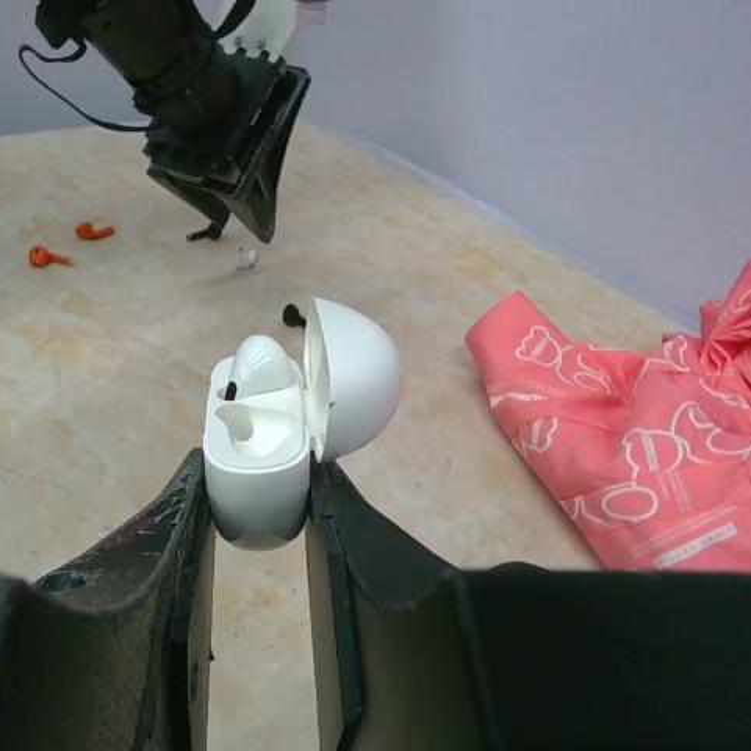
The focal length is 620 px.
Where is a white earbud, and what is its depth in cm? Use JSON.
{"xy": [260, 368], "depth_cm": 13.0}
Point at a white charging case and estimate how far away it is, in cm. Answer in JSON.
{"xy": [260, 438], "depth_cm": 11.8}
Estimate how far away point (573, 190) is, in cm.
61.6
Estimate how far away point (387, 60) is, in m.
0.739
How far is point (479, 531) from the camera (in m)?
0.342
